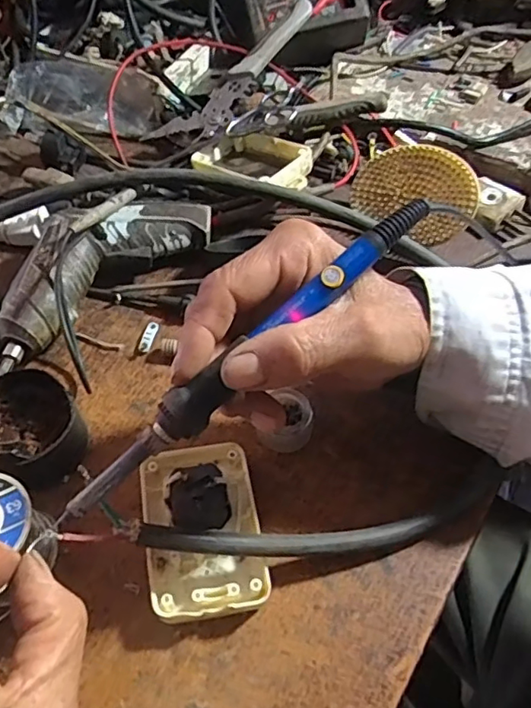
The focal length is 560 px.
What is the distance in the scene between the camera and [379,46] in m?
0.59

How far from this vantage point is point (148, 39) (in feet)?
1.75

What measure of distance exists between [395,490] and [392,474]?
11 millimetres

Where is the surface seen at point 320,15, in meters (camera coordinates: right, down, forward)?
(0.051, -0.317, 0.532)

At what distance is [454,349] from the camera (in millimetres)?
272

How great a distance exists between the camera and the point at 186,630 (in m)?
0.28

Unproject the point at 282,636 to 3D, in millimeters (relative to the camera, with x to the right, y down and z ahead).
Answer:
(8, 141, 280)

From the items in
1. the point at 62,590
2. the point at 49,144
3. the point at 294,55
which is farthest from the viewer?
the point at 294,55

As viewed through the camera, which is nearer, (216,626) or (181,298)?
(216,626)

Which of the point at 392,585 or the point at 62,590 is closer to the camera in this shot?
the point at 62,590

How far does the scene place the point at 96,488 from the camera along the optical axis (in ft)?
0.78

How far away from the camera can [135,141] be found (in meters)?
0.52

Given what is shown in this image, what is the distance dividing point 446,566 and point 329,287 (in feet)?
0.55

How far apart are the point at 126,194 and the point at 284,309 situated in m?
0.22

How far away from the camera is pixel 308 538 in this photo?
0.952 feet

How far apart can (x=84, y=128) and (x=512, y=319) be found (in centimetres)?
42.6

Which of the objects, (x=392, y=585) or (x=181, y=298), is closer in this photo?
(x=392, y=585)

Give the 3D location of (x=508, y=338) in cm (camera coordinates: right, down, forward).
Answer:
(11.8, -0.8, 27.8)

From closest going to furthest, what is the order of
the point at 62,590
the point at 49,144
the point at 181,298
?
the point at 62,590 → the point at 181,298 → the point at 49,144

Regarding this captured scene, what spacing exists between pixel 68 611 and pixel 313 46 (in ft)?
1.75

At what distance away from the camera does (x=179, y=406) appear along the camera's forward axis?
0.763 ft

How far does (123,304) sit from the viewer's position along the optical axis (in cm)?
40.3

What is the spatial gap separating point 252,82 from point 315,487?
1.192 ft
